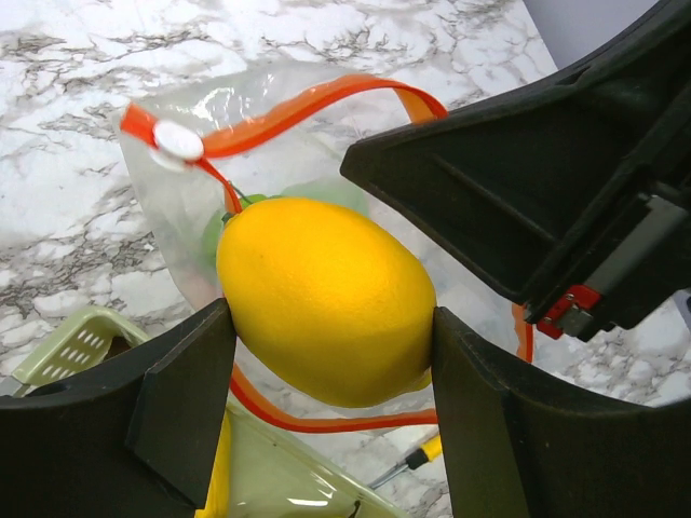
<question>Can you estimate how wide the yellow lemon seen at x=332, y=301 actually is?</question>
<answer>0.066 m</answer>
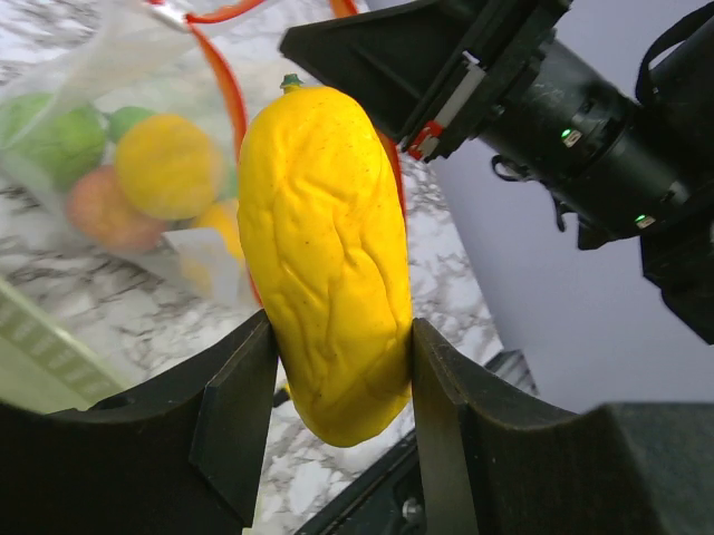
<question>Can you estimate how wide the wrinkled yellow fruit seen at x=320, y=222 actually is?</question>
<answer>0.044 m</answer>
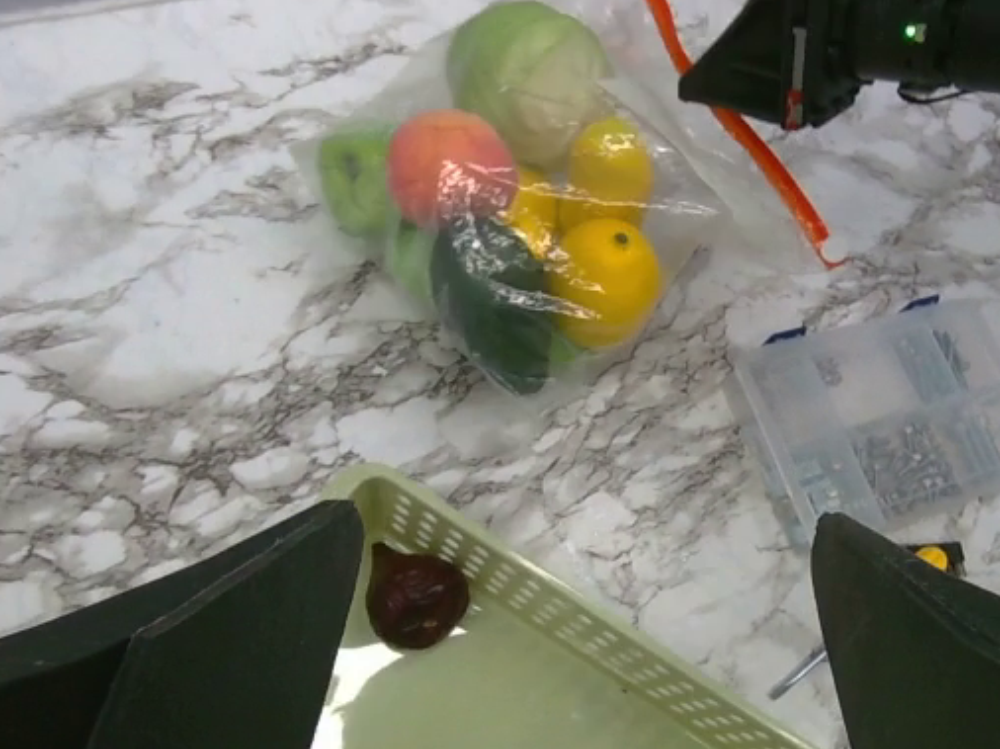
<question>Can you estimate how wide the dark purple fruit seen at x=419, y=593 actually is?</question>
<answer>0.048 m</answer>
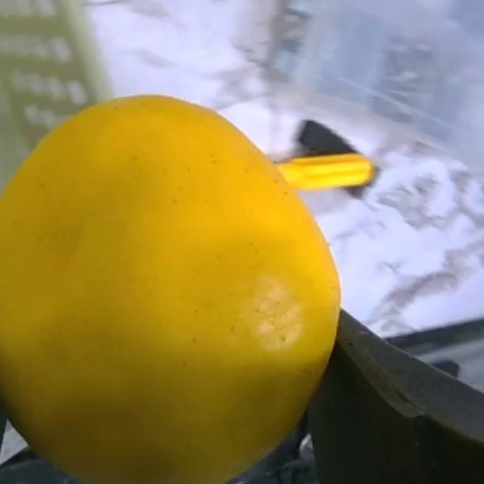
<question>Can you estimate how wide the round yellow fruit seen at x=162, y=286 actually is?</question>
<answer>0.066 m</answer>
